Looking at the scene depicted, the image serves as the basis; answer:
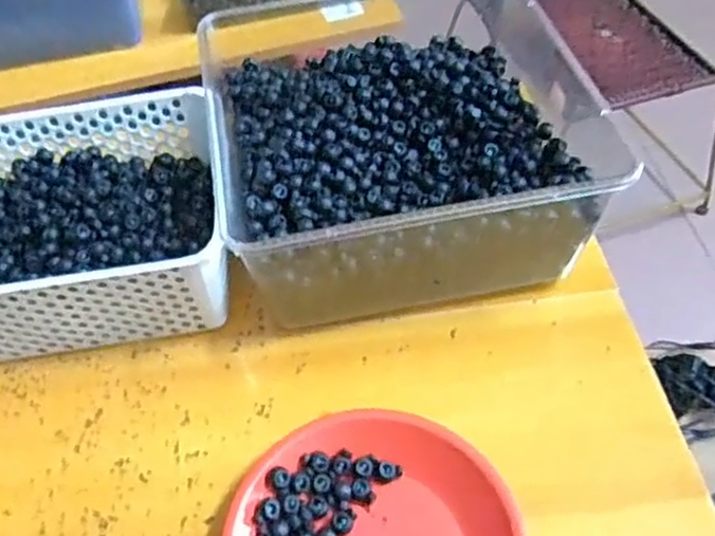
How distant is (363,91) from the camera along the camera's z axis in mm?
635

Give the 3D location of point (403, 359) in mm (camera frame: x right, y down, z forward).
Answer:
(37, 75, 582)

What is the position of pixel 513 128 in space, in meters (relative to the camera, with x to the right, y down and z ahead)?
(0.135, -0.121, 0.622)

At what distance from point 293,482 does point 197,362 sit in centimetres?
14.4

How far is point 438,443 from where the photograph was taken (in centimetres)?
51.1

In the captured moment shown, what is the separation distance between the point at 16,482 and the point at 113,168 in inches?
11.06

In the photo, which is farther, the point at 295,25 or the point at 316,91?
the point at 295,25

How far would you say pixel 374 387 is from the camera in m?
0.57

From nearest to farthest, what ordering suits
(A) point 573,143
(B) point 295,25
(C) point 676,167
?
1. (B) point 295,25
2. (A) point 573,143
3. (C) point 676,167

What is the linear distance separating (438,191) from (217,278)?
7.84 inches

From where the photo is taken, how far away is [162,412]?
0.56 m

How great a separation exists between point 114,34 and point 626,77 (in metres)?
0.75

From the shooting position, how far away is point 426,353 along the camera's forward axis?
1.914 ft

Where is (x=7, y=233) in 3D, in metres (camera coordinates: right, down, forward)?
(-0.310, -0.031, 0.613)

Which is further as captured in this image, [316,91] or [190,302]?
[316,91]

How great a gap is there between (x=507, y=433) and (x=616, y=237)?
2.937 ft

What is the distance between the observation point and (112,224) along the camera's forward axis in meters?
0.60

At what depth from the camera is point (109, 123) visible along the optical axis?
0.64m

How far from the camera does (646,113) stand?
1.23m

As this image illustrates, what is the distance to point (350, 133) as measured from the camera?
2.021ft

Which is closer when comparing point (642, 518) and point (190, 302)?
point (642, 518)

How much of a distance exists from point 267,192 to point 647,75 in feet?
2.51

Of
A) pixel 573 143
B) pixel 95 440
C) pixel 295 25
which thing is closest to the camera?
pixel 95 440
